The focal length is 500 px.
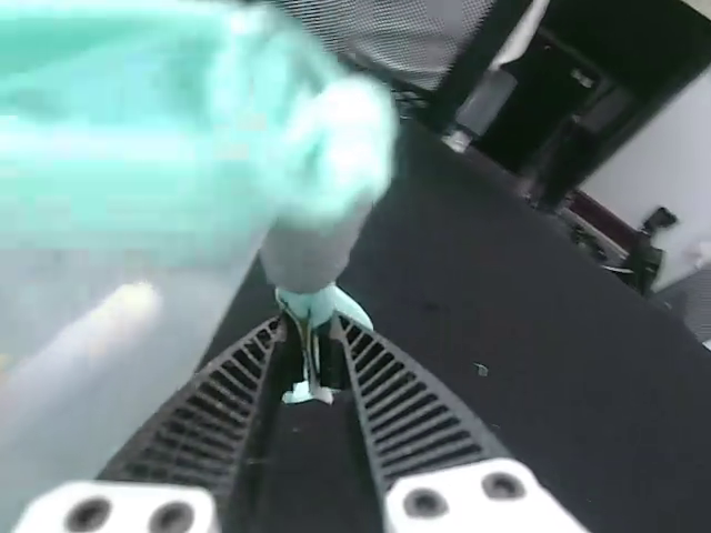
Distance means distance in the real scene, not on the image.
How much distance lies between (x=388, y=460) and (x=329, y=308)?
5.7 centimetres

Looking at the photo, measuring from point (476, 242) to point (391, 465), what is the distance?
0.300 metres

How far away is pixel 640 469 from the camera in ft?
1.048

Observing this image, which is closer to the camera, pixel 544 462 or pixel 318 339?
pixel 318 339

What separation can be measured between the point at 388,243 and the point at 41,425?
0.215 m

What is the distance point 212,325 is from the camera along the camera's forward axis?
0.247 meters

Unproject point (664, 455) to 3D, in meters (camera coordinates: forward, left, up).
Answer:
(0.333, -0.198, -0.126)

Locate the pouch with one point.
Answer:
(133, 144)

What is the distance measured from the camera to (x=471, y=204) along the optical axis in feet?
1.289

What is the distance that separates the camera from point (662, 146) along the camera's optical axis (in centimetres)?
144.8

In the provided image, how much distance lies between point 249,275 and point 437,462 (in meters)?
0.211

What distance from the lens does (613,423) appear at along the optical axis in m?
0.330

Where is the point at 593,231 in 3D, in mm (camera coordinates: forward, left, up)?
(1662, -752, 117)

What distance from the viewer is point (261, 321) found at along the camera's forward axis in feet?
0.867

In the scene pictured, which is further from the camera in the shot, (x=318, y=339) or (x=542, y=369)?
(x=542, y=369)

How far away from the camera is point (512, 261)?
0.377 m

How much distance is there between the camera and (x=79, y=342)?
0.712 ft

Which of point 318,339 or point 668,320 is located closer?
point 318,339
